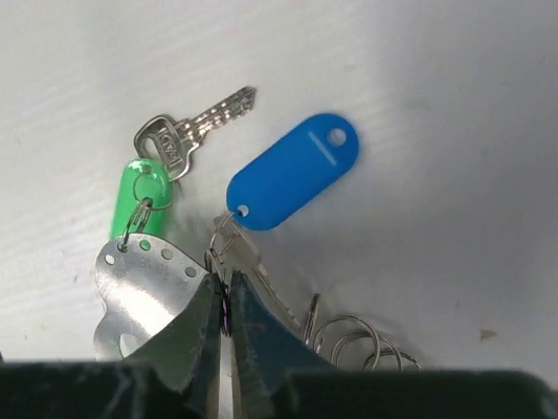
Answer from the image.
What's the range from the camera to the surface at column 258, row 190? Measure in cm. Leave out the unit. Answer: 15.8
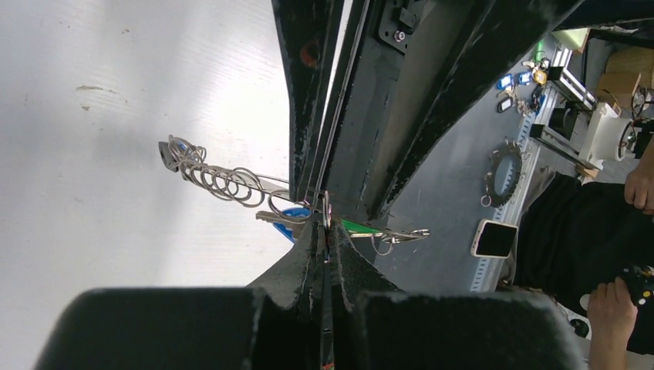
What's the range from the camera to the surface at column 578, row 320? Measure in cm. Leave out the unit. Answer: 88.1
